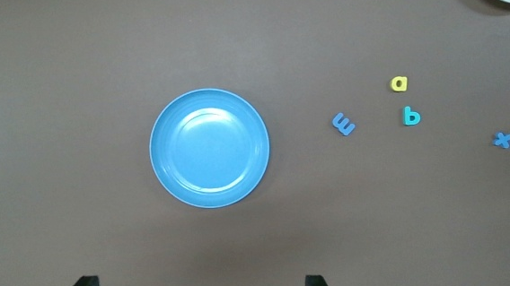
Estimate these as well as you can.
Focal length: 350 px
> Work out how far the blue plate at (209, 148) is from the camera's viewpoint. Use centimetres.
roughly 59.1 centimetres
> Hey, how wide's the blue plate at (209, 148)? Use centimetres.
roughly 19.7 centimetres
